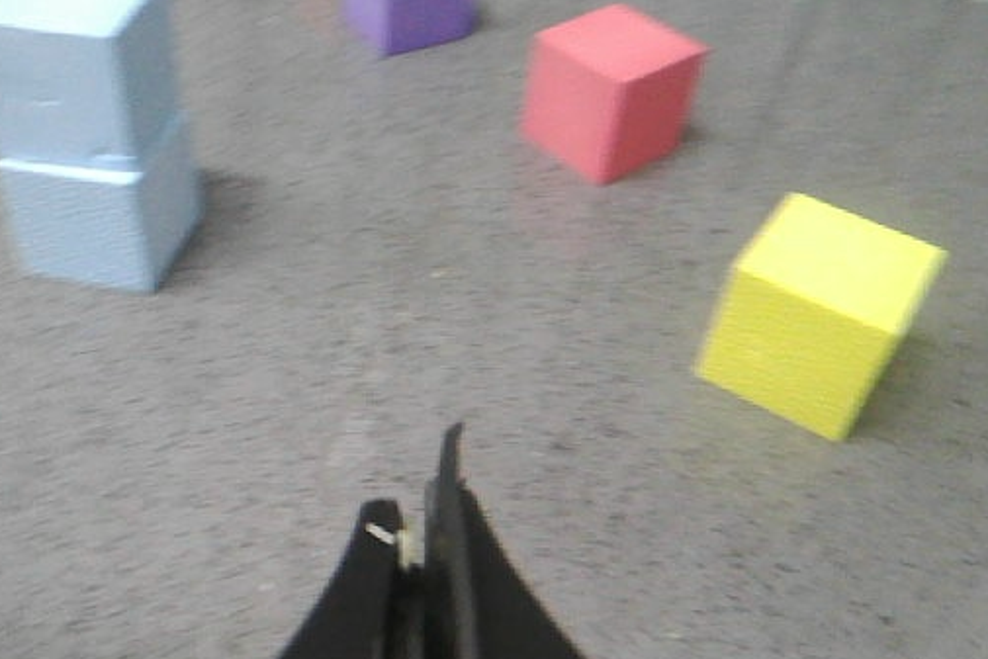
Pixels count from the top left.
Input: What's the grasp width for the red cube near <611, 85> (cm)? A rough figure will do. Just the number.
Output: 9
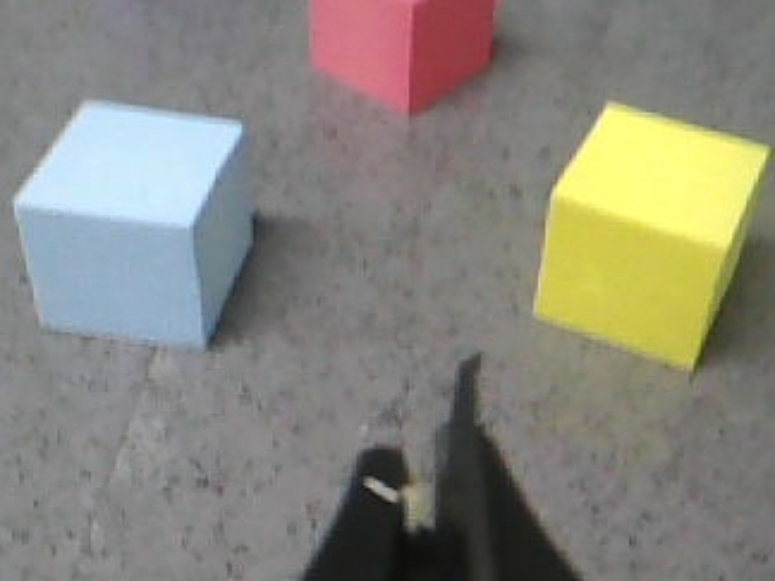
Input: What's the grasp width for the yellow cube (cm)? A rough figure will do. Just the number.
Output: 6
